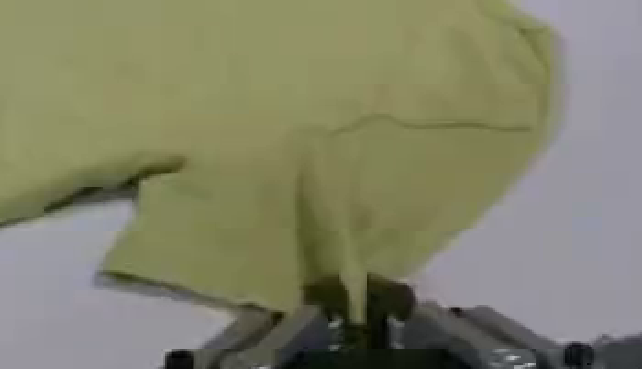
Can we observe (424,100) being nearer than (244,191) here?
No

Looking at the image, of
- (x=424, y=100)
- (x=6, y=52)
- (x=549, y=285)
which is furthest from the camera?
(x=6, y=52)

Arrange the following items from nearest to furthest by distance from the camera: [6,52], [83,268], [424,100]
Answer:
[83,268] → [424,100] → [6,52]

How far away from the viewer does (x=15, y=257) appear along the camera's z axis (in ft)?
0.90

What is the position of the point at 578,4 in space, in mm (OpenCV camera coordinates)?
(185, -129, 424)

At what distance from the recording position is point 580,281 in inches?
9.22

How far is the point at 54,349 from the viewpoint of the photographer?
0.764 ft

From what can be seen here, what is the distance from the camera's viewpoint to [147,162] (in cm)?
30.7

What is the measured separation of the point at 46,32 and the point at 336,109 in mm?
245

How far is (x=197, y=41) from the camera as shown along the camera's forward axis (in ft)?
1.36

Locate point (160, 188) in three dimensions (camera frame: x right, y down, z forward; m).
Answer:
(-0.077, 0.002, 0.295)

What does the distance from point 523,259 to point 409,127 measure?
102mm

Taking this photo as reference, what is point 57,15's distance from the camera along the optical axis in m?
0.47

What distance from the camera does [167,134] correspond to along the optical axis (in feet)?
1.08

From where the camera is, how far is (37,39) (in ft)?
1.44

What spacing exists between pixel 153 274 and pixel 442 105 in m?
0.18

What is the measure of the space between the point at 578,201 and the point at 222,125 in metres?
0.18

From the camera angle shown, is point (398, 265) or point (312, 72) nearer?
point (398, 265)

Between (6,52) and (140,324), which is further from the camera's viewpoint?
(6,52)

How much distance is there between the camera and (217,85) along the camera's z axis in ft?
1.21

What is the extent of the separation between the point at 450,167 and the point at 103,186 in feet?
0.56

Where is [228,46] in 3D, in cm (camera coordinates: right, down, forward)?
(-6.1, -9.2, 40.6)
